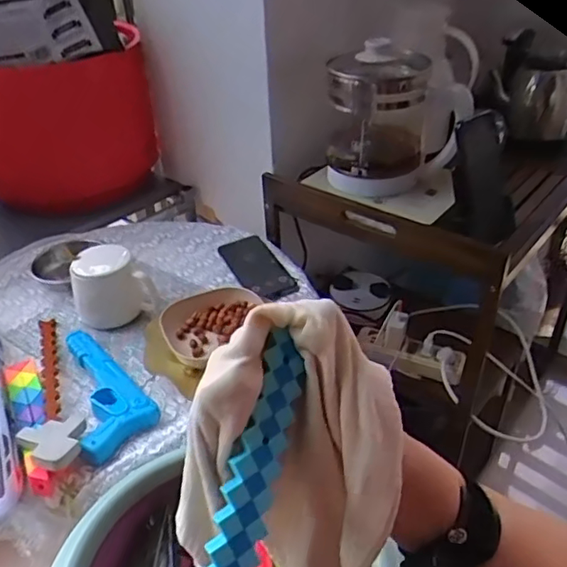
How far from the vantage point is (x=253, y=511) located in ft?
0.996

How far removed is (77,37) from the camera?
942mm

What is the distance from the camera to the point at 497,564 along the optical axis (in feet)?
1.207

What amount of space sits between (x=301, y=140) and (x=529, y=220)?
380 mm

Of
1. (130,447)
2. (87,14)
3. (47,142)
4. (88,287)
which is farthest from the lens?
(47,142)

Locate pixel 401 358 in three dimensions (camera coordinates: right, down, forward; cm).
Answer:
(20.2, 12.8, 93.8)

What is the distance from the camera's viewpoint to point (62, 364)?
0.728 m

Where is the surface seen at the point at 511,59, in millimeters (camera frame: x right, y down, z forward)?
(408, -402, 984)

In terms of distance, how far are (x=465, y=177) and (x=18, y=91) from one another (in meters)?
0.771

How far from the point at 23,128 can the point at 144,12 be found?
1.041 feet

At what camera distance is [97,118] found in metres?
1.021

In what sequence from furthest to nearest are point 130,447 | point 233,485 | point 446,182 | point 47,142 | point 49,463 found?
point 47,142 > point 446,182 > point 130,447 > point 49,463 > point 233,485

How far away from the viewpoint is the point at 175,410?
0.660 meters

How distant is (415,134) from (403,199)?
0.415ft

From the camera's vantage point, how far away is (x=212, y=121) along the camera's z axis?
4.029ft

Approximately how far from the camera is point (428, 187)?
33.03 inches

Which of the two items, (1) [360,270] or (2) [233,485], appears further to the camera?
(1) [360,270]

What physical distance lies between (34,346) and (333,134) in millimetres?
551

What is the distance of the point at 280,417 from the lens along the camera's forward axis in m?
0.317

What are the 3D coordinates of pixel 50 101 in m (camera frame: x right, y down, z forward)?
(-0.417, -0.326, 0.984)

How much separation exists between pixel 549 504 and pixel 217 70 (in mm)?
1781

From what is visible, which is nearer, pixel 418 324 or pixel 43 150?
pixel 418 324

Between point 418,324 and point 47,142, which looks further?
point 47,142
